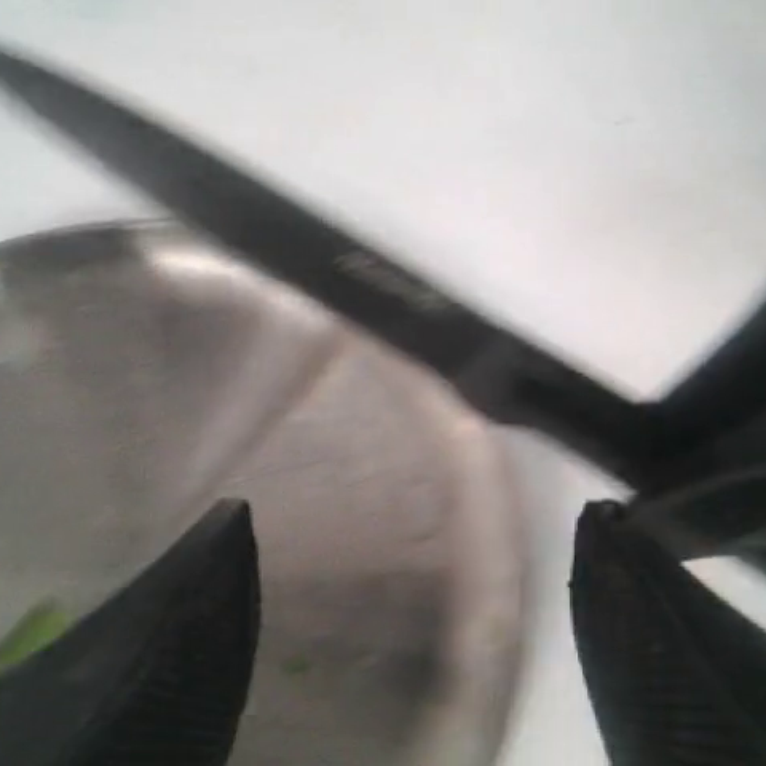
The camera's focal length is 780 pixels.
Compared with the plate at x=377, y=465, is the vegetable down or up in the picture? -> Down.
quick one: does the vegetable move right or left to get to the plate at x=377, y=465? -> Right.
